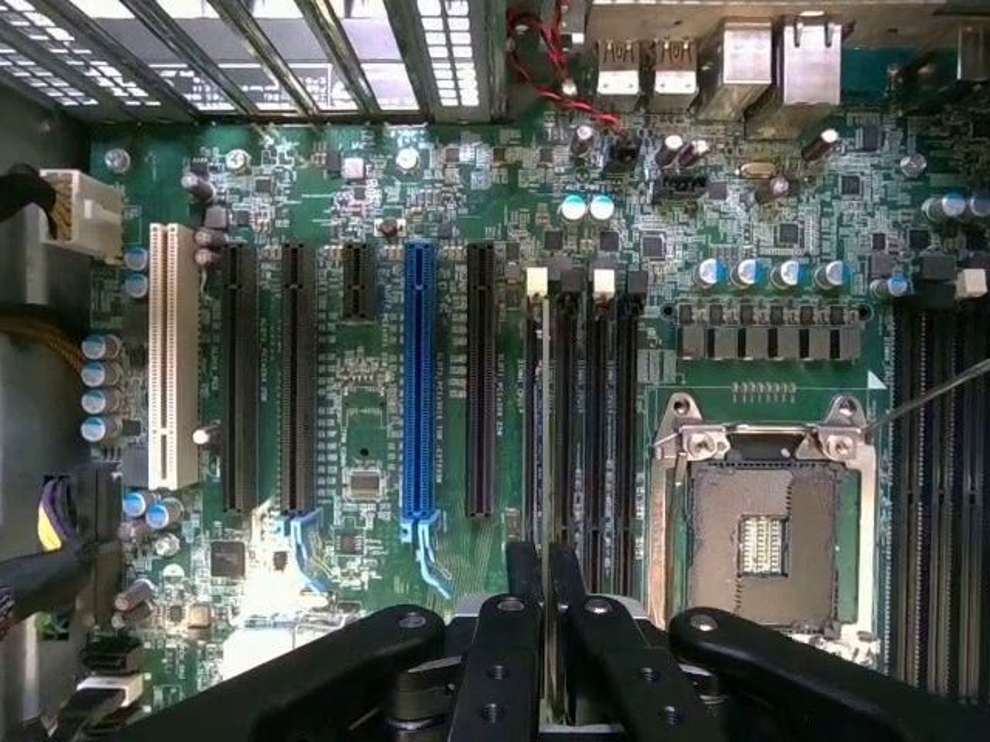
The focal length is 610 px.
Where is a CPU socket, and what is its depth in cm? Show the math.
Location: (761, 534)
Edges: (648, 526), (874, 530)
Apparent size = √((874 − 648)² + (530 − 526)²) = 226 px
True size ≈ 7.6 cm
Depth = focal length × true size ÷ apparent size = 610 × 7.6 ÷ 226 = 20.5 cm
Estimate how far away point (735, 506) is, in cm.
20.3
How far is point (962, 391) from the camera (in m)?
0.203
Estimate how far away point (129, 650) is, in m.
0.204
